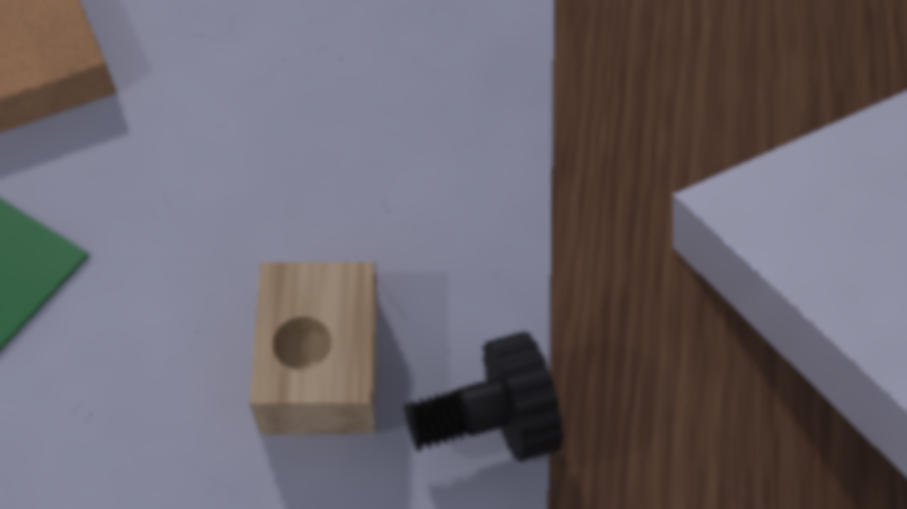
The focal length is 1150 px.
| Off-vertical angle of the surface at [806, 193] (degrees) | 72 |
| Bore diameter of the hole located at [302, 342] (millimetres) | 23 |
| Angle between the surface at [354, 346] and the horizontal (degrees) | 0 |
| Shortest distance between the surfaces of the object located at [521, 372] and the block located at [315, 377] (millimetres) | 12 |
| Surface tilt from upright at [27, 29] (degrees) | 90 |
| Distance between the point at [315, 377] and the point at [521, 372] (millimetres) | 78 |
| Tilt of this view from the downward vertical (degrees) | 31 |
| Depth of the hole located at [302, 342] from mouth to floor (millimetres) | 12 |
